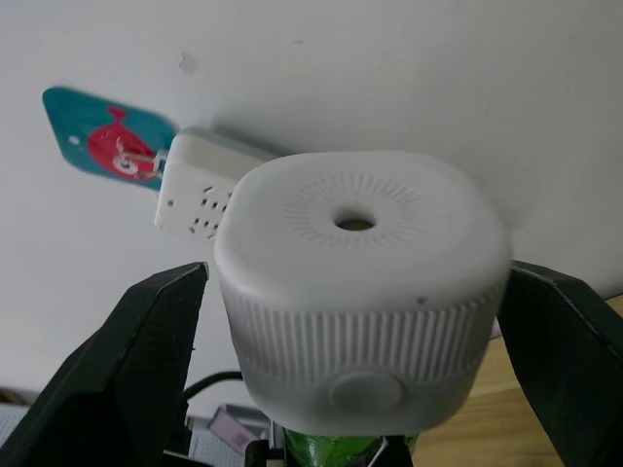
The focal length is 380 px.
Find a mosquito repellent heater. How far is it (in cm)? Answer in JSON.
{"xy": [360, 282], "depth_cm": 6.3}
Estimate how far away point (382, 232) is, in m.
0.072
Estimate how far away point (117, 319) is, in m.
0.066
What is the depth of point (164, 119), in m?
0.221
